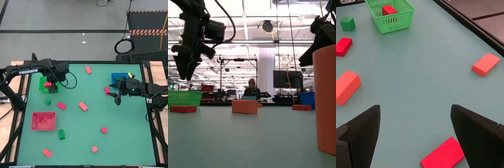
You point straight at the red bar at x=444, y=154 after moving 2 in right and 4 in down.
